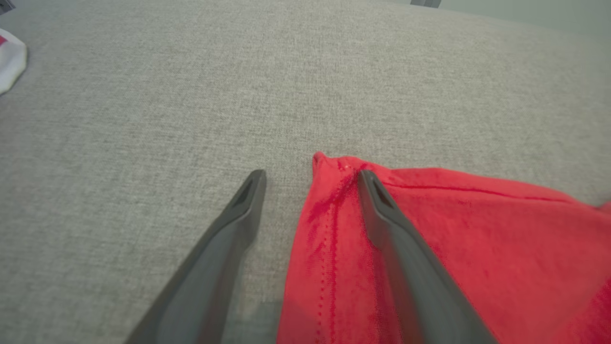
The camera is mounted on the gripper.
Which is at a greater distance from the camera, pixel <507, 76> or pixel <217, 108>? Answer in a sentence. Pixel <507, 76> is the more distant one.
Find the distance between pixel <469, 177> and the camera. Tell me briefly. Roughly 10.4 centimetres.
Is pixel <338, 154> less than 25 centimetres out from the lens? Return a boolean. True
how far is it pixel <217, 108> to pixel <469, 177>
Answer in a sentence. They're about 12.6 centimetres apart.
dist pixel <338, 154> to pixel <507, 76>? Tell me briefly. About 13.8 centimetres apart.
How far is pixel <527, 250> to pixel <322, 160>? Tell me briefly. roughly 8.9 centimetres
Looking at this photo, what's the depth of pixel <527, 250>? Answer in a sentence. Its depth is about 8.8 centimetres.
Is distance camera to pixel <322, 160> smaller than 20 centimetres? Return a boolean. True
